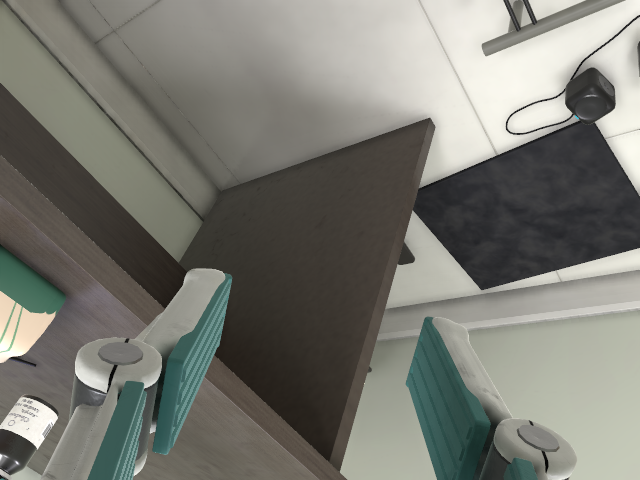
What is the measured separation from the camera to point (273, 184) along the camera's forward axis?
1.347 m

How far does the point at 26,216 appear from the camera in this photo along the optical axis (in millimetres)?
443

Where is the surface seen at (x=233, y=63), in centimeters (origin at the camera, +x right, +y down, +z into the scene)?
(-17.6, -35.9, 120.8)

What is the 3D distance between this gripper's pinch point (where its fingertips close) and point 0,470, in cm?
37.2

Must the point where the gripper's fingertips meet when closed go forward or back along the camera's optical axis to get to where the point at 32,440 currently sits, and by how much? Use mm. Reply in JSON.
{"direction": "forward", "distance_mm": 278}

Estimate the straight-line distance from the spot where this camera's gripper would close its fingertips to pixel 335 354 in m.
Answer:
0.671

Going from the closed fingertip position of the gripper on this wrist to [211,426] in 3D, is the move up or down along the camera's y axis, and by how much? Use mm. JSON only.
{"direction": "down", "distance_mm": 165}

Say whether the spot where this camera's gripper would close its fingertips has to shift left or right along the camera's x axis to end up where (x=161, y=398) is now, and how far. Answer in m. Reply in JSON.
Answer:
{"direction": "left", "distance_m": 0.035}

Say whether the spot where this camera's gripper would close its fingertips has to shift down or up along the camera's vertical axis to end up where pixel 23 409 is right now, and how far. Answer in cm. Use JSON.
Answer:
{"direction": "down", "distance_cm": 9.6}

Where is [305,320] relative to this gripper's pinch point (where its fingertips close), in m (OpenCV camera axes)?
(-0.023, 0.092, 0.752)

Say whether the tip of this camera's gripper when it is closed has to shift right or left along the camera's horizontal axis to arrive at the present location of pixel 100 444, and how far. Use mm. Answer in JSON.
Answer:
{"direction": "left", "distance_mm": 36}

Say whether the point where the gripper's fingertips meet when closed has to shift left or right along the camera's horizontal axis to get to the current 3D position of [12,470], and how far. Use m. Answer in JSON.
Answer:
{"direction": "left", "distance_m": 0.227}

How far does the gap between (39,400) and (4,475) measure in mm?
56

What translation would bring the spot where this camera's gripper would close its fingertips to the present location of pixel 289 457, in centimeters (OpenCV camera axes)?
(-3.2, 19.7, 45.9)

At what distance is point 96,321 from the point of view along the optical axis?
53.1 centimetres

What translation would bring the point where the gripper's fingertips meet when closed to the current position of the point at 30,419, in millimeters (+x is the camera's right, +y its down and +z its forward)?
(-220, 103, 282)

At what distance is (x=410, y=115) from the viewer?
1.174 m

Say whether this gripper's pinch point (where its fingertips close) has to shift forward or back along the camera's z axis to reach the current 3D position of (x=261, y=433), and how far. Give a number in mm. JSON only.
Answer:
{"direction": "forward", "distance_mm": 434}

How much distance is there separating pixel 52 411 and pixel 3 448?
4.2 centimetres

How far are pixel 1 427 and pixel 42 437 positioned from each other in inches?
1.18
